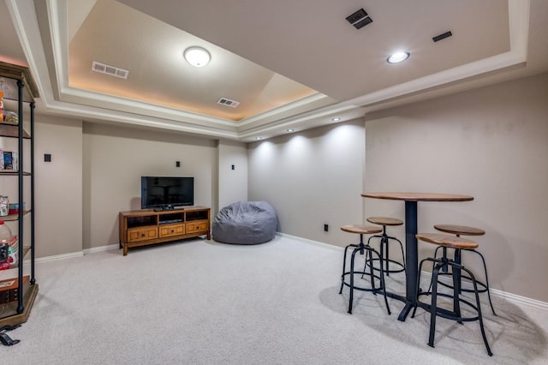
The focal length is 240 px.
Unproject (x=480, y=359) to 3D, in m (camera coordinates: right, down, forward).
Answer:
(1.46, 1.25, 1.68)

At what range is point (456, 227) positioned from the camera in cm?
232

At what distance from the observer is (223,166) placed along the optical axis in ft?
18.9

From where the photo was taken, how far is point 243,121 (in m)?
5.39

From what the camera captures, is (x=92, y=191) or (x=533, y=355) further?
(x=92, y=191)

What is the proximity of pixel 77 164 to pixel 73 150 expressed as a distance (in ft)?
0.73

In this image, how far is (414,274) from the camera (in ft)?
7.50

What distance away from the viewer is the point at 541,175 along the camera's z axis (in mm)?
2350

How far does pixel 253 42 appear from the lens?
199cm

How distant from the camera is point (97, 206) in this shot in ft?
13.9

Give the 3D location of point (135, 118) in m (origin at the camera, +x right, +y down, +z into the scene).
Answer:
(-2.42, -1.11, 4.17)

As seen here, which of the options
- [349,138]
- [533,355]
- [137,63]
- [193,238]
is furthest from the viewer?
[193,238]

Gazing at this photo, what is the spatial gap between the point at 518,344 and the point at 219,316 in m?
2.40

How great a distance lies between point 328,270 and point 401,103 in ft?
8.15

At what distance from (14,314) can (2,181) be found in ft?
7.50

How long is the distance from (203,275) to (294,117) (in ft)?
9.72

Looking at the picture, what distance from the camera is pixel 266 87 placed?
4324mm

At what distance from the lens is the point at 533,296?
2.39 metres

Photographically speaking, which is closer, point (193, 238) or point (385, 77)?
point (385, 77)

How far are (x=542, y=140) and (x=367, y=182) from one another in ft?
5.99

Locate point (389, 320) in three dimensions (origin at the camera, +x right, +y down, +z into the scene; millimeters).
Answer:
(1030, 1237, 2133)

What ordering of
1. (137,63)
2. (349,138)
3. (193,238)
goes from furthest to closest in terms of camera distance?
(193,238), (349,138), (137,63)

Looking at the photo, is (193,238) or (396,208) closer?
(396,208)
